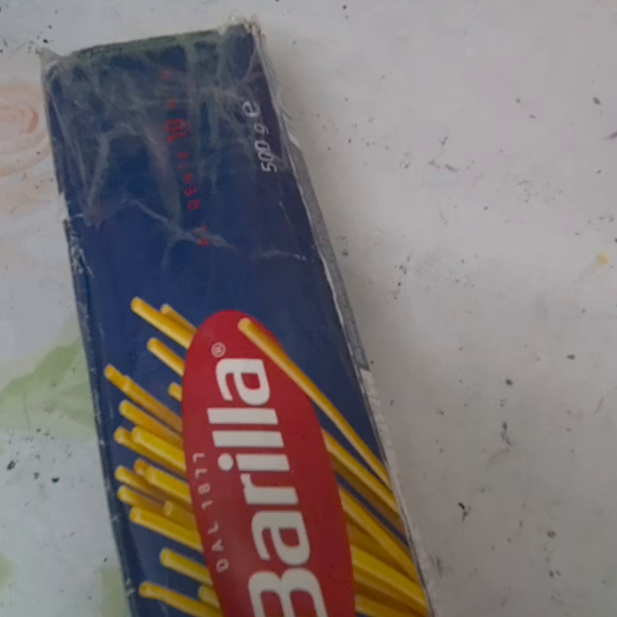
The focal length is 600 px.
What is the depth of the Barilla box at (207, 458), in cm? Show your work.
Actual span ≈ 6.7 cm
Edges: (106, 488), (373, 411)
Span in pixels = √((373 - 106)² + (488 - 411)²) = 278 px
Depth = focal length · actual span / span in pixels = 600 · 6.7 / 278 = 14.5 cm
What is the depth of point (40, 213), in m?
0.199
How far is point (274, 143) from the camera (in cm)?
17.1
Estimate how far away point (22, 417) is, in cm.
17.9
